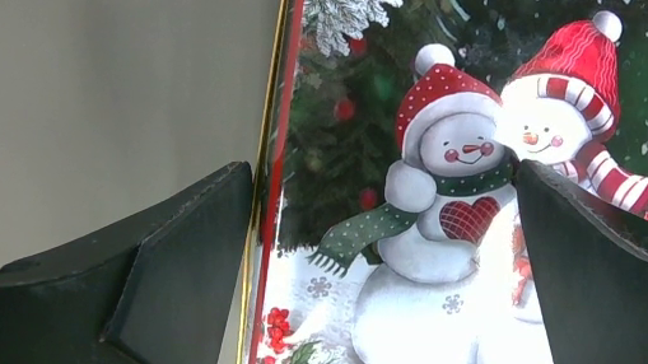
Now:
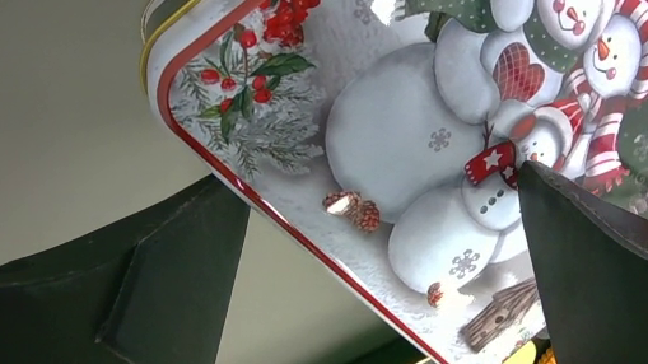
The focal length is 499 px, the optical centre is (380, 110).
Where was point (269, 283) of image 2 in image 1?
out of view
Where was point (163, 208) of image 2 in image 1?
on the gripper
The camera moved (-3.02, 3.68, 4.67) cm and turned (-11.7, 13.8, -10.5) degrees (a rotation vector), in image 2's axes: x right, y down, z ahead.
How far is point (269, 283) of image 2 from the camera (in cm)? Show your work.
Match in image 1: out of view, so can't triangulate
Depth ≈ 20.5 cm
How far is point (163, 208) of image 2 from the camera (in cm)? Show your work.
Match in image 1: it moves with the camera, so can't triangulate
Depth ≈ 10.6 cm
